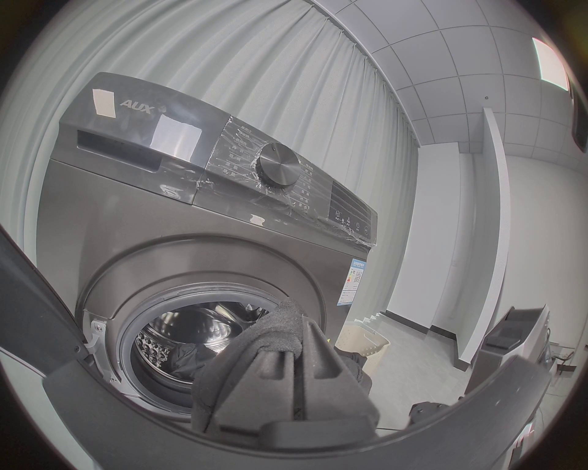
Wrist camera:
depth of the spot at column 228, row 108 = 23.0 inches
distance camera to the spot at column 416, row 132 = 74.5 inches
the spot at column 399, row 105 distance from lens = 60.5 inches
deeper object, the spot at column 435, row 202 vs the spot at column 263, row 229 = the spot at column 435, row 202
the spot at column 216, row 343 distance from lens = 19.1 inches
